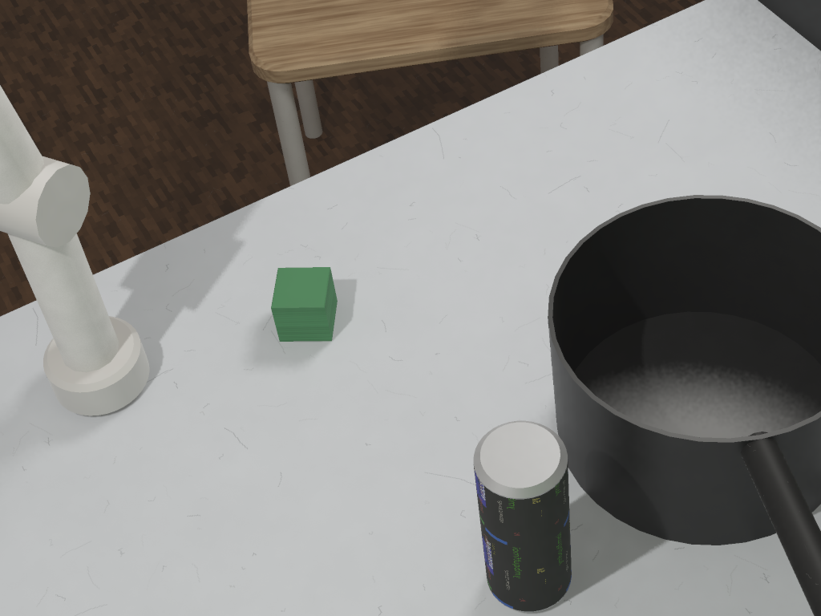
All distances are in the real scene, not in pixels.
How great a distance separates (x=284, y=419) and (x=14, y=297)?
1.25 m

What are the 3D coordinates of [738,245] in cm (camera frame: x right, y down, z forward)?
(22.1, -4.2, 99.4)

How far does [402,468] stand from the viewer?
3.256 ft

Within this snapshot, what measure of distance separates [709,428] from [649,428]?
0.14 m

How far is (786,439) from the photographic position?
849mm

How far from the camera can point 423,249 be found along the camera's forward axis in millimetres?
1123

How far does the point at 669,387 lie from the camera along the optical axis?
101.0 centimetres

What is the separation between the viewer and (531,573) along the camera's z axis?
34.36 inches

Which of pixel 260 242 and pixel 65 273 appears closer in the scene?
pixel 65 273

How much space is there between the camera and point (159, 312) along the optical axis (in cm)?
110.8

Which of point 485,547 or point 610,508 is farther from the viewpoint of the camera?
point 610,508

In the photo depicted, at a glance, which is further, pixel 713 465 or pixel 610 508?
pixel 610 508

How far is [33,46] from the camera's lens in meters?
2.56

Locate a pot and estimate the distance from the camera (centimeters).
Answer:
[697, 363], 102.1 centimeters

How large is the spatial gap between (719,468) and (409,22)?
102.0 cm

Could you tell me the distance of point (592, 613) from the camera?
0.91 meters

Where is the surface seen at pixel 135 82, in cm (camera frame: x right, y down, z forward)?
(-46.0, -37.8, 247.3)

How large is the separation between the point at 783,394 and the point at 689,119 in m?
0.28
